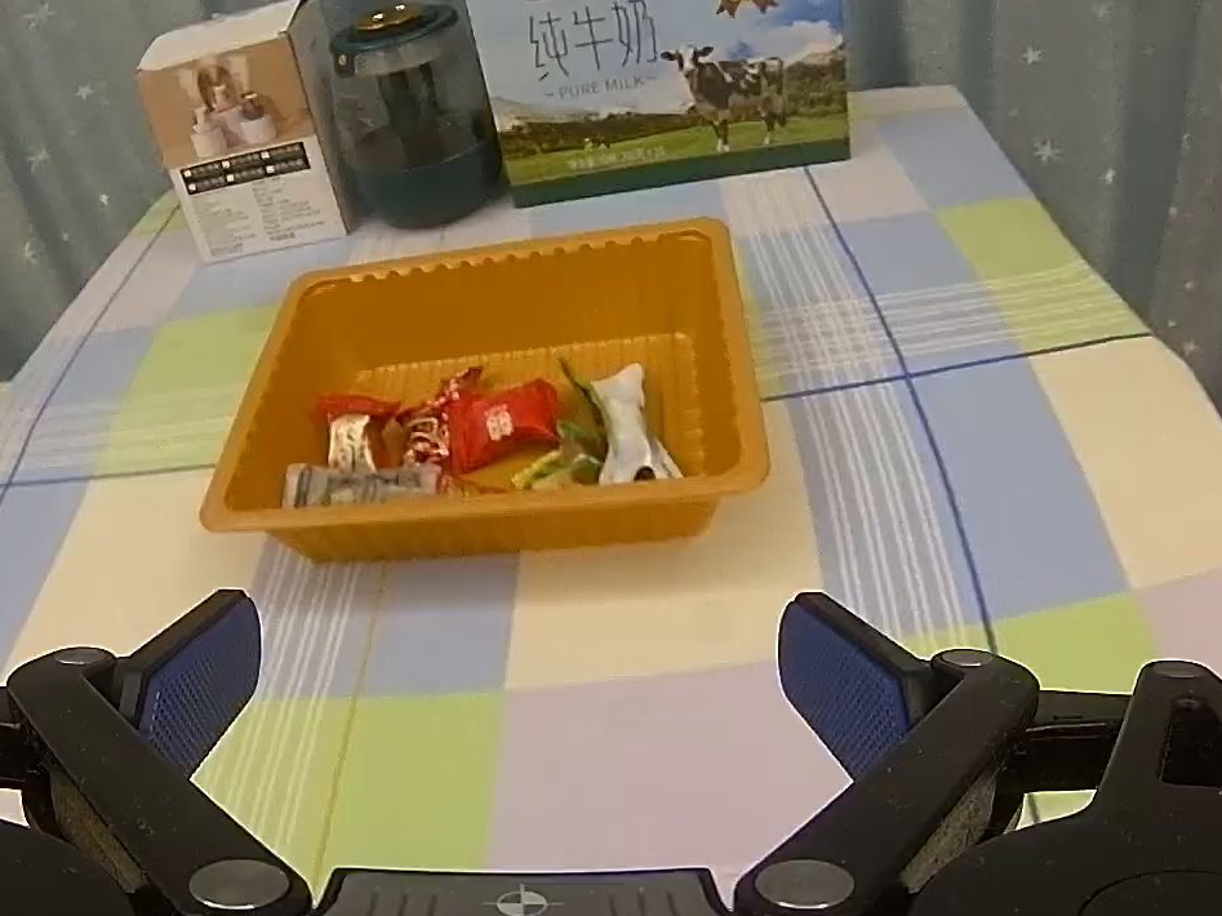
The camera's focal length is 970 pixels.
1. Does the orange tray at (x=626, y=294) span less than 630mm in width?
yes
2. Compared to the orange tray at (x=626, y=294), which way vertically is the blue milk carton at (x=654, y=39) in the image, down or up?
up
